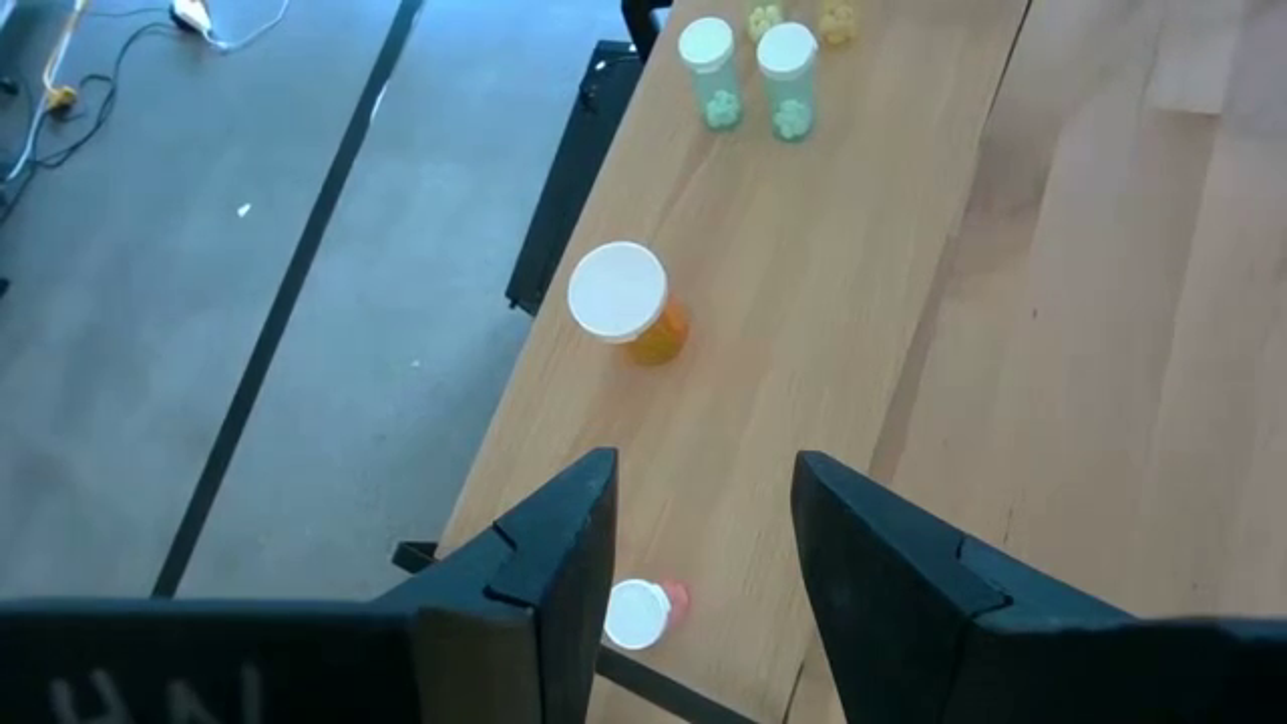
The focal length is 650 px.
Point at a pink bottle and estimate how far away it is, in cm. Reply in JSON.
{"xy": [640, 612], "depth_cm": 26.2}
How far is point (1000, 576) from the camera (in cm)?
6.4
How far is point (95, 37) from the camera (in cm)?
205.4
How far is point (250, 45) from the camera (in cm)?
185.9
